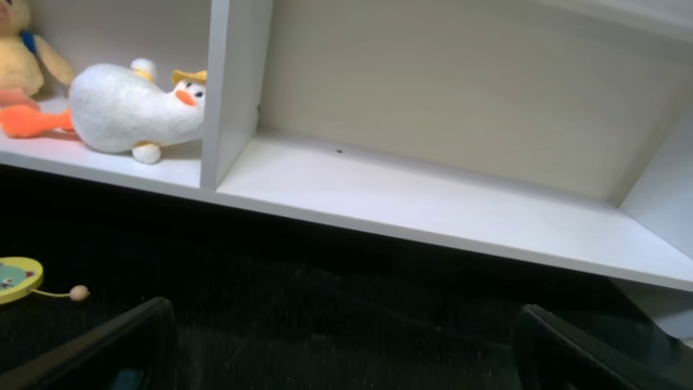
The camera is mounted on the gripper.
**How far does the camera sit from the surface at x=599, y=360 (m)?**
Somewhere near 0.063 m.

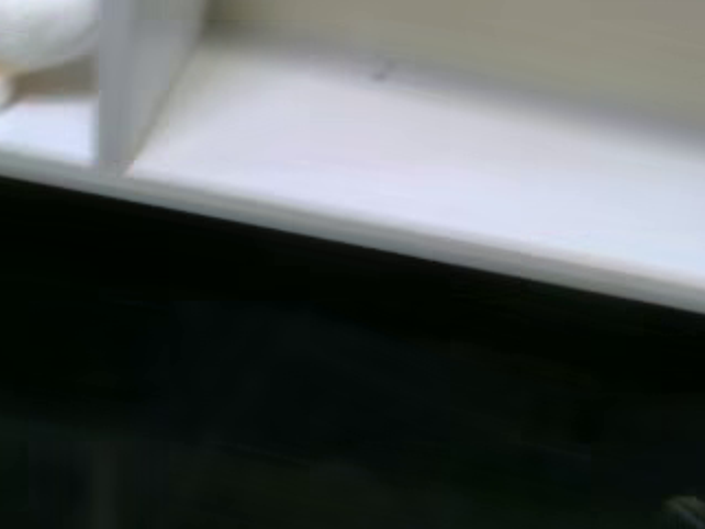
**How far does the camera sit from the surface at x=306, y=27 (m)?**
Somewhere near 0.414 m.

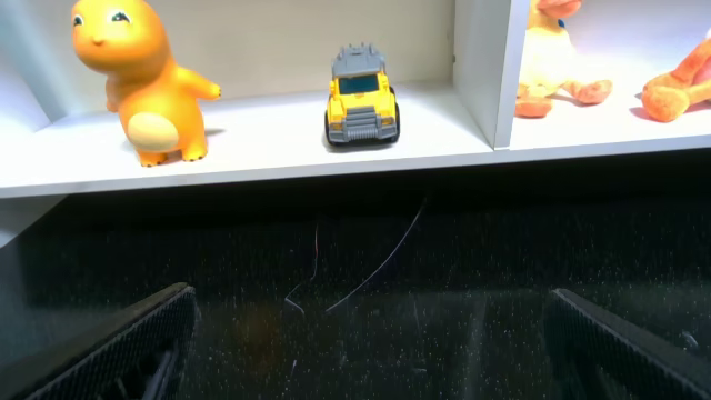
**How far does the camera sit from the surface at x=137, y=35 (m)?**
Somewhere near 0.270 m.

